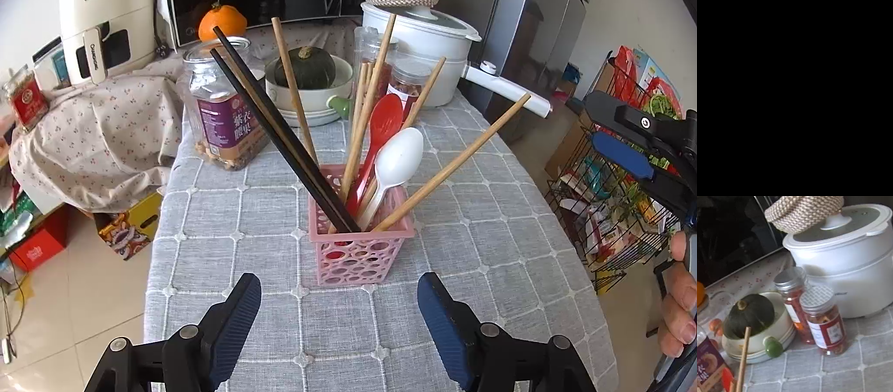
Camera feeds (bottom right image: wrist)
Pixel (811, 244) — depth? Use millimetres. About 418 mm
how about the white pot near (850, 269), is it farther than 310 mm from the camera Yes
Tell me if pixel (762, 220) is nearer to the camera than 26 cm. No
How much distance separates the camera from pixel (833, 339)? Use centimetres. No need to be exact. About 41 cm
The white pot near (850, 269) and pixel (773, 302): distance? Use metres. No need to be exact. About 0.19 m
